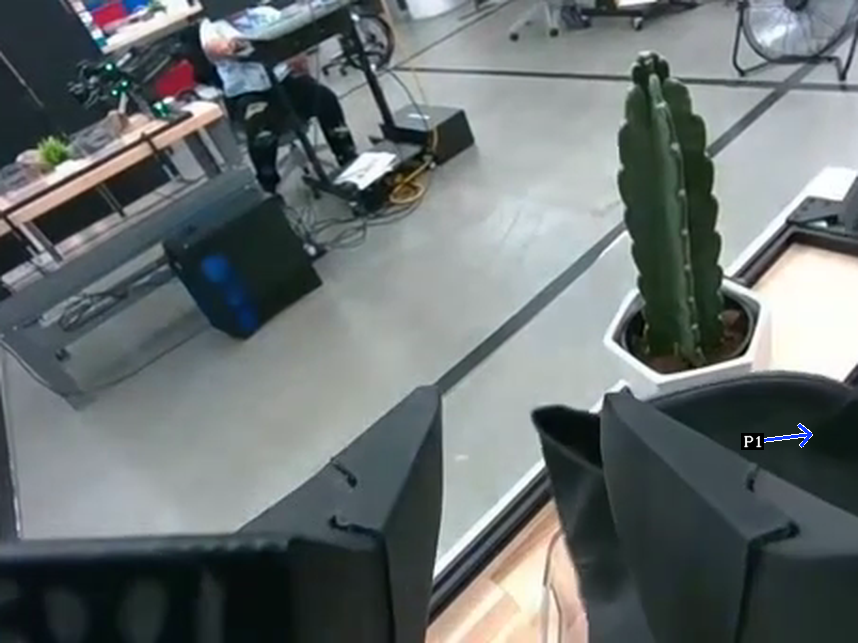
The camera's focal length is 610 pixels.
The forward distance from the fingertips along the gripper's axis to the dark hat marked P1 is 162 mm.
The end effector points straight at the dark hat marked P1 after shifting 154 mm to the right and 104 mm down.
